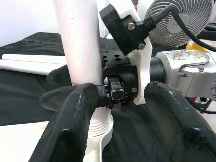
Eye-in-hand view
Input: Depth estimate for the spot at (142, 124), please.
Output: approx. 8.8 inches
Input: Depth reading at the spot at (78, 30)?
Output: approx. 4.9 inches
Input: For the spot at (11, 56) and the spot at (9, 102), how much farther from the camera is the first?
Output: approx. 4.4 inches
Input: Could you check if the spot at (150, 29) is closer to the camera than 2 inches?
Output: no
